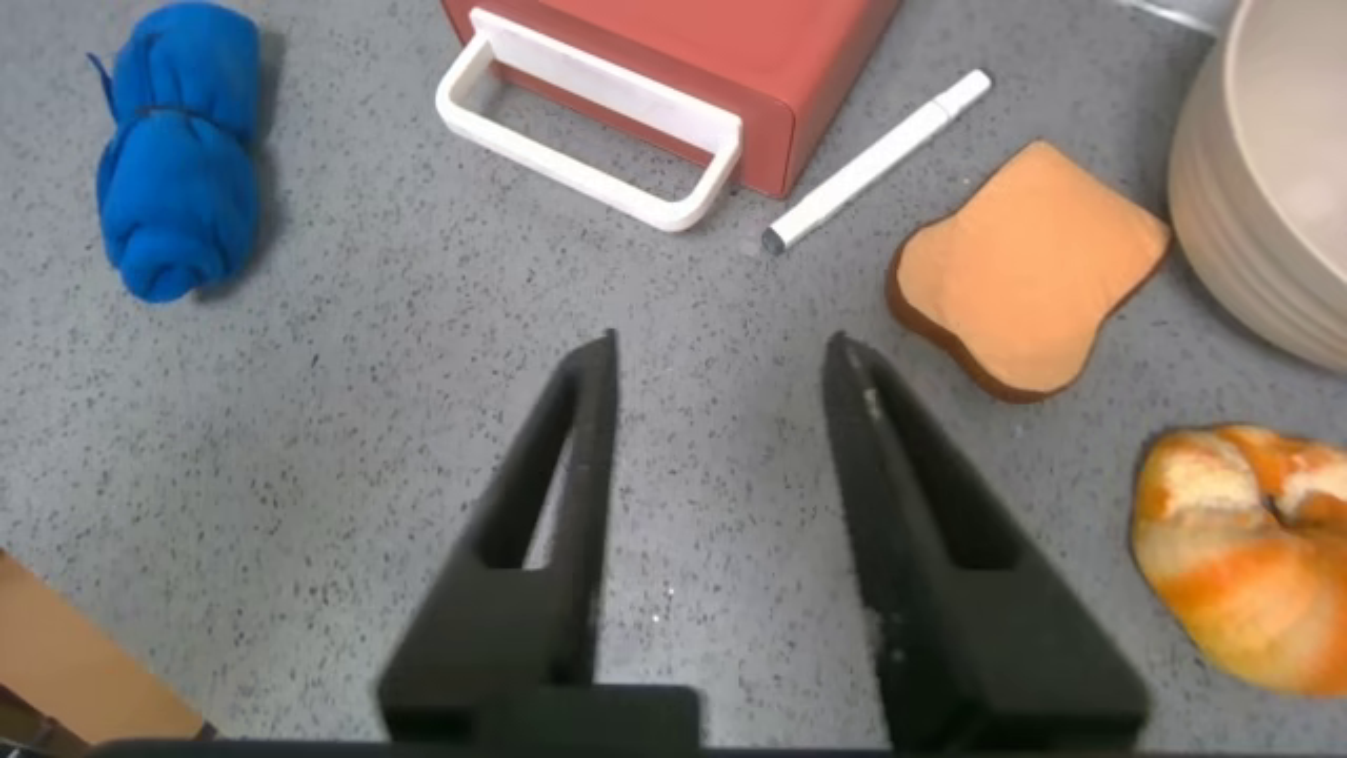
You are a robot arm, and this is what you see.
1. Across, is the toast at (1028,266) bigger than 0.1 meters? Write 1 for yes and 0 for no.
0
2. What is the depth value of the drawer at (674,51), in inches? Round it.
I'd estimate 11 inches.
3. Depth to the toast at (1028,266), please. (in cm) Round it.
Somewhere near 31 centimeters.
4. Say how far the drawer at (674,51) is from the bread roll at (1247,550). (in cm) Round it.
30 centimeters
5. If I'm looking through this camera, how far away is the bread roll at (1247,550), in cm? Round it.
The depth is 26 centimeters.
